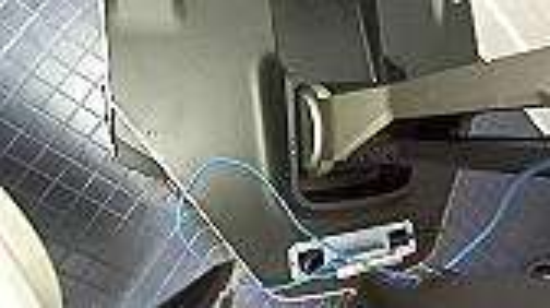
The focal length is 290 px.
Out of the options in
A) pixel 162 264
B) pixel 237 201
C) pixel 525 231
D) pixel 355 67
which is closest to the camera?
pixel 237 201

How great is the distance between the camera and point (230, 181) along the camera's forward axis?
397 mm

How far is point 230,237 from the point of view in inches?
15.63

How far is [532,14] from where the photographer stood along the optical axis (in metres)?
0.79

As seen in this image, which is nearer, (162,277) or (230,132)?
(230,132)

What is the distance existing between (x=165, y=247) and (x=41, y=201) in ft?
0.83

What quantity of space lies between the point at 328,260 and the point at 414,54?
38.4 centimetres

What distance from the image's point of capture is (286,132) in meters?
0.42

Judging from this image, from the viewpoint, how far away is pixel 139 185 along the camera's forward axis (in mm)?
626

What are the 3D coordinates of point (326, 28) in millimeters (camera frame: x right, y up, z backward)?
(96, 235, -513)

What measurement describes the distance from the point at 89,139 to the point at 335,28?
1.704ft

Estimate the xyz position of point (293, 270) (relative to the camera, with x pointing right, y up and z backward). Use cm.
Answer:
(3.1, -15.2, -41.3)

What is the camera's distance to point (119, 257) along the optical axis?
0.62 m

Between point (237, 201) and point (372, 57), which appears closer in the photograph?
point (237, 201)

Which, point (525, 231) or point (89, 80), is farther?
point (525, 231)

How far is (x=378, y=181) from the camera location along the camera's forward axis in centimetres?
47.0

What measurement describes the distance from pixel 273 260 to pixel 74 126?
47.5cm

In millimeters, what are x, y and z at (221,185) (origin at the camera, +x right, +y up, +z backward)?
(-67, -31, -392)

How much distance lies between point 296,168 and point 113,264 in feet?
1.56

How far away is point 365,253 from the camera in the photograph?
0.43 metres

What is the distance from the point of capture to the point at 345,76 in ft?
1.67

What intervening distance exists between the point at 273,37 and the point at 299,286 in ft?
1.19

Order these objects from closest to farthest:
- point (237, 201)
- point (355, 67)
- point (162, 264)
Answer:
point (237, 201), point (355, 67), point (162, 264)
